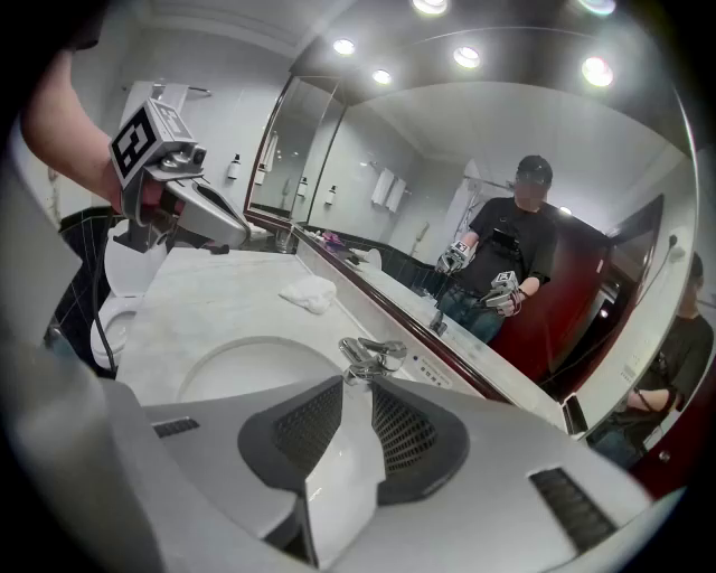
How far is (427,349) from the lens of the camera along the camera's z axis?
1.190 feet

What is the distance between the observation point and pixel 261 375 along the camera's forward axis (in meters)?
0.271

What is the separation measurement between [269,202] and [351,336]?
5.668 feet

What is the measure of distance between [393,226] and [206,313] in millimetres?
1949

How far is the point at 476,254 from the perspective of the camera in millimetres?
823

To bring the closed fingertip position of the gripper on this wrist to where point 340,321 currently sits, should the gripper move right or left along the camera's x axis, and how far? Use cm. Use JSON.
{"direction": "left", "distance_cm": 5.1}

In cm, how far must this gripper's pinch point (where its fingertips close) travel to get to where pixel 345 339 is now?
34.4

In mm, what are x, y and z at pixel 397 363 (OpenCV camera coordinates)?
(74, 143, 311)

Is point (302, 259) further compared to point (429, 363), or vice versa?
point (302, 259)

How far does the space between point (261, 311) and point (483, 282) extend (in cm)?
100.1

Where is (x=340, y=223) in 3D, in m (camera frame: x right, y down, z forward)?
(-0.181, -0.634, 1.539)

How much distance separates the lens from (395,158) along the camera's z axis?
1.435m

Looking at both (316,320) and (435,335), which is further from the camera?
(316,320)

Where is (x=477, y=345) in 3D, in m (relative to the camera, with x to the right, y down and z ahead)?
(0.547, 0.258, 0.676)

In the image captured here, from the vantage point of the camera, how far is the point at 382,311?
460 millimetres

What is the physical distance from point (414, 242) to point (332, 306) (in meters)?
1.552

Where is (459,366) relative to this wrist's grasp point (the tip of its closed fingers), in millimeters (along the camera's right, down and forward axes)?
(218, 109, 204)

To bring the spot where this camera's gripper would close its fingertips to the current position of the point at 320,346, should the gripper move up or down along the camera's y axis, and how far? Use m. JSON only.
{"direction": "down", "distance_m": 0.085}

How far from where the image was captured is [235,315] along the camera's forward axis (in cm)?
36.6

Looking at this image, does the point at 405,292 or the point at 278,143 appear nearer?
the point at 405,292

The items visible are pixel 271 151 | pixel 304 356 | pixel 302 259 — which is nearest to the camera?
pixel 304 356

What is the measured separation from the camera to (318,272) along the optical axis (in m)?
0.707

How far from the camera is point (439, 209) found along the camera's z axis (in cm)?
159.2

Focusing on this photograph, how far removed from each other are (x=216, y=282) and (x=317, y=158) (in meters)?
1.209

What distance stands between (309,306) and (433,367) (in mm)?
376

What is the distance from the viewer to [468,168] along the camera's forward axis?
1.337 metres

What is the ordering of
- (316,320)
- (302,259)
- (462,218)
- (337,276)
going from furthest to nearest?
(462,218) > (302,259) > (337,276) > (316,320)
